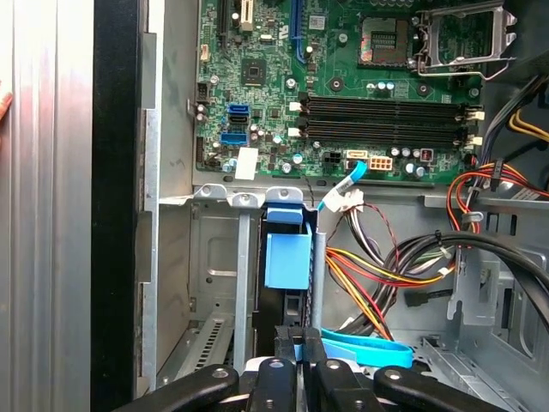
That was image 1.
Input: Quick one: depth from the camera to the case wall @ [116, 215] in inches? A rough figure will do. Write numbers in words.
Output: six inches
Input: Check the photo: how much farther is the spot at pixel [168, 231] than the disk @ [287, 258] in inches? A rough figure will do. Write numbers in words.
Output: four inches
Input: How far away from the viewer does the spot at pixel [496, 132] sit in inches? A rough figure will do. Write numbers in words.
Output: eleven inches
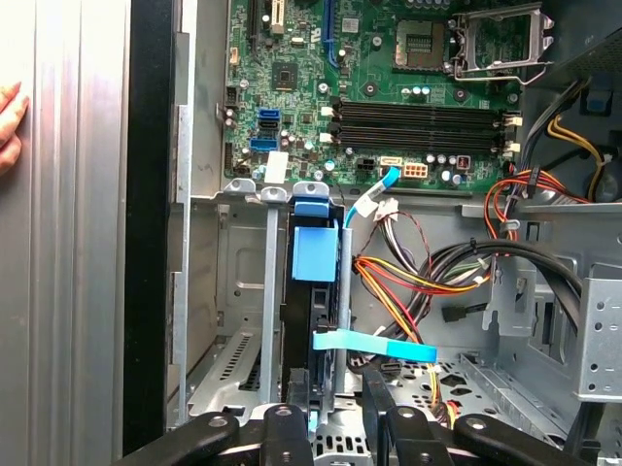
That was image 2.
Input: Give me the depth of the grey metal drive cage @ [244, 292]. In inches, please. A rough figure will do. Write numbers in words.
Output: fourteen inches
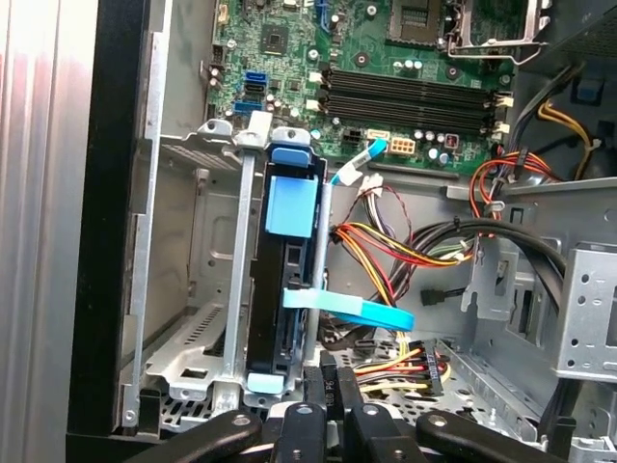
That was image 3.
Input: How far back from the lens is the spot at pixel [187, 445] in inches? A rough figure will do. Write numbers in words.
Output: four inches
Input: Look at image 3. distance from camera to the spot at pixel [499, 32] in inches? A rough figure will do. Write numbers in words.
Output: twelve inches
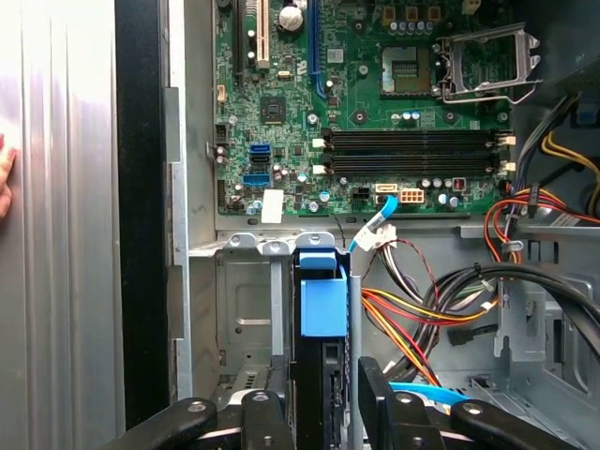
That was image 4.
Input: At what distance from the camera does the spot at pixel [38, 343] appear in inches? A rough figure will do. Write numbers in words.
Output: thirteen inches
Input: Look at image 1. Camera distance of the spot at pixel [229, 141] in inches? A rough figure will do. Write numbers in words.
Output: twelve inches
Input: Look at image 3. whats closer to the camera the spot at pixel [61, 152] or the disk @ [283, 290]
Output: the disk @ [283, 290]
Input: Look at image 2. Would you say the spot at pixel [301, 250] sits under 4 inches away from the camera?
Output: no
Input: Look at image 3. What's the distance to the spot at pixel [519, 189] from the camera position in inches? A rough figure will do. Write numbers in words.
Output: eleven inches
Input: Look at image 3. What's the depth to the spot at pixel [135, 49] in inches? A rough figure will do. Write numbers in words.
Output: six inches
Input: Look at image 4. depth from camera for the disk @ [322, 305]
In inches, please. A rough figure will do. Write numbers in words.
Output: seven inches
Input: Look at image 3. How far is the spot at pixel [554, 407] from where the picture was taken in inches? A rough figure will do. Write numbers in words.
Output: eight inches
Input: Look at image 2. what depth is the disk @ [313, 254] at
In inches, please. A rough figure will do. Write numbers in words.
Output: seven inches
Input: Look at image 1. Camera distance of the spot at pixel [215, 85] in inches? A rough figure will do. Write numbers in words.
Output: twelve inches
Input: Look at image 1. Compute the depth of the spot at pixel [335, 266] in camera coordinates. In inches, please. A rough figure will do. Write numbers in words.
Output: ten inches
